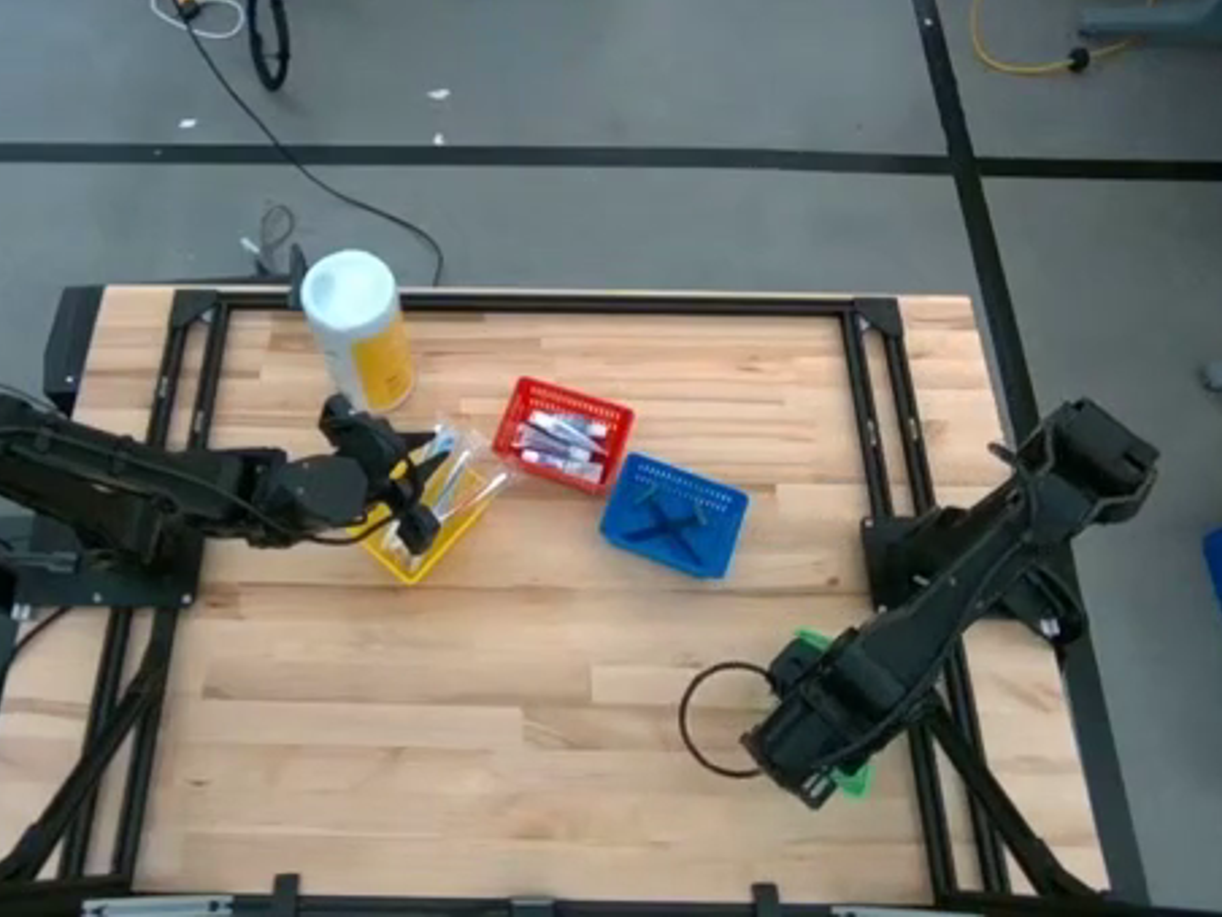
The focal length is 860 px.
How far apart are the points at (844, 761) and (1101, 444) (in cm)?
35.4
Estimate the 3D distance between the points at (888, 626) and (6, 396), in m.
0.716
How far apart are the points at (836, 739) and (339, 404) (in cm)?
54.9
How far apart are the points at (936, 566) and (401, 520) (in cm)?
56.0
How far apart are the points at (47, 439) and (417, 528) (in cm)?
32.7
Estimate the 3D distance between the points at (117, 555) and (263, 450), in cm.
24.6
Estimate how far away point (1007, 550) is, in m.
0.635
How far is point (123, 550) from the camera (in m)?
0.889
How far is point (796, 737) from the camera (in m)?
0.693
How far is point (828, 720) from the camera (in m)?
0.695
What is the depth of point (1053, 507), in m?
0.625
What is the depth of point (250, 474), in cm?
78.4
